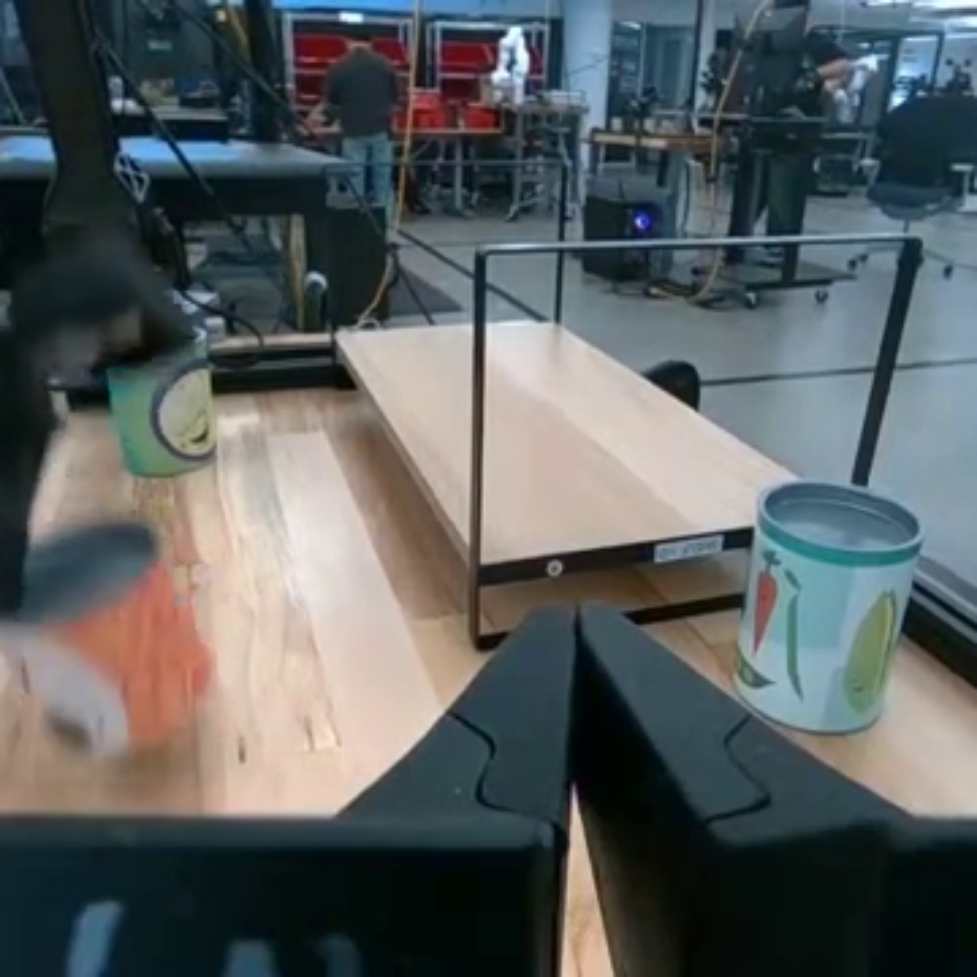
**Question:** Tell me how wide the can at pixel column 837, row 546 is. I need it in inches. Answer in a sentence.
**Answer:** The breadth of the can at pixel column 837, row 546 is about 2.3 inches.

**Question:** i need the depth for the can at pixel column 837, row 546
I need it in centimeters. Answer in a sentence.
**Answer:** From where the picture was taken, the can at pixel column 837, row 546 is about 32.5 centimeters away.

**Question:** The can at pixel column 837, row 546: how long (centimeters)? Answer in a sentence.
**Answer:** The true length of the can at pixel column 837, row 546, not its pixel size, is 10.1 centimeters.

